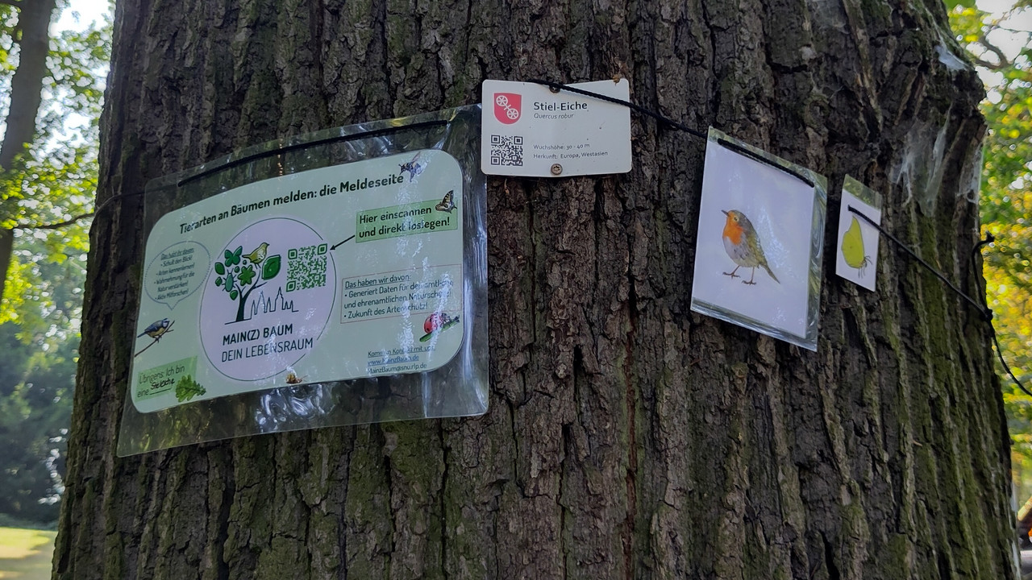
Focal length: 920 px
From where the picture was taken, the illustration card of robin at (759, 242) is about 75 centimeters away.
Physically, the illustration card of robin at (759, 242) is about 16 centimeters in length.
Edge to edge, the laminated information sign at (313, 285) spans 32 centimeters.
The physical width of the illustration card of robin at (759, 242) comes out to 10 centimeters.
